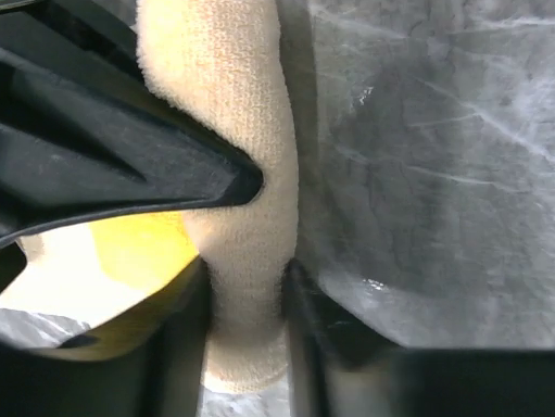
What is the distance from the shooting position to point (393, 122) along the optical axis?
128 millimetres

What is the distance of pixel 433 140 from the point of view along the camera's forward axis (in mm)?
125

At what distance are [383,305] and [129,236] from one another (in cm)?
10.3

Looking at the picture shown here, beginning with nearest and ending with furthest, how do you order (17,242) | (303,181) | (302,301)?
(302,301)
(303,181)
(17,242)

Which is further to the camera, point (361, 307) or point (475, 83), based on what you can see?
point (361, 307)

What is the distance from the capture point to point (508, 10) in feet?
0.351

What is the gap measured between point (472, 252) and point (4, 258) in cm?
20.2

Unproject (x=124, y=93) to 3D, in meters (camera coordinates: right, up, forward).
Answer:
(-0.040, 0.030, 0.110)

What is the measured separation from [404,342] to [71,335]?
0.189 metres

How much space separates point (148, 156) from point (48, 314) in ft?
0.568

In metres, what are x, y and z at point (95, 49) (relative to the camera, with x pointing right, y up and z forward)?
(-0.055, 0.048, 0.127)

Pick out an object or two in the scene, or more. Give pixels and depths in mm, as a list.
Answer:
- yellow towel (230, 81): 113 mm

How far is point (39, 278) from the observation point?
0.756 feet

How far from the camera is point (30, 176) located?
123 mm

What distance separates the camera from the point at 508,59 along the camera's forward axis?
11.0cm

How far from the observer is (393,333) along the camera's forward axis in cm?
15.2

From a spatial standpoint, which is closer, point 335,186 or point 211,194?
point 211,194

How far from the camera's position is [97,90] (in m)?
0.105
